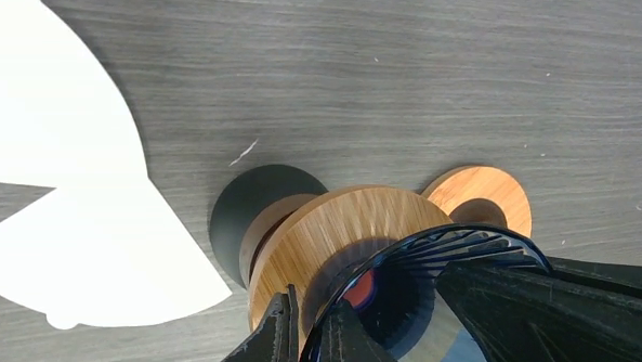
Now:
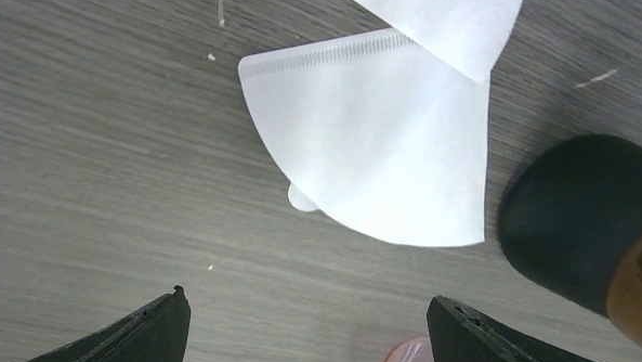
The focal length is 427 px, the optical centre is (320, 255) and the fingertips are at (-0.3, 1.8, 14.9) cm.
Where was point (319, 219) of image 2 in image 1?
[85, 328]
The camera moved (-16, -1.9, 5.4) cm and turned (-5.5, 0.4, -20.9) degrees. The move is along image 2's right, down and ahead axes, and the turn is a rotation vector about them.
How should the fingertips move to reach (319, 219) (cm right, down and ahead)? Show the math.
Same point in image 1: (85, 328)
Lens distortion: small
With the camera's turn undone = (85, 328) rotated by (5.5, -0.4, 20.9) degrees = (78, 199)
Shift in x = 78 - 319 = -241 px
Pixels from centre = 78 - 320 = -242 px
Depth = (focal length · move right - pixels from centre · move ahead) / shift = (427 · (-16) - (-242) · 5.4) / (-241) = (-6832 - (-1306.8)) / (-241) = -5525.2 / (-241) = 22.9 cm
Right of the camera = (x - centre x) · depth / focal length = (319 - 320) · 22.9 / 427 = -0.1 cm
Down from the camera = (y - centre y) · depth / focal length = (219 - 255) · 22.9 / 427 = -1.9 cm
Offset = (right, down, depth) - fingertips = (-0.1, -1.9, 22.9) - (-0.3, 1.8, 14.9) = (0.2, -3.7, 8.0) cm
Between the fingers? no
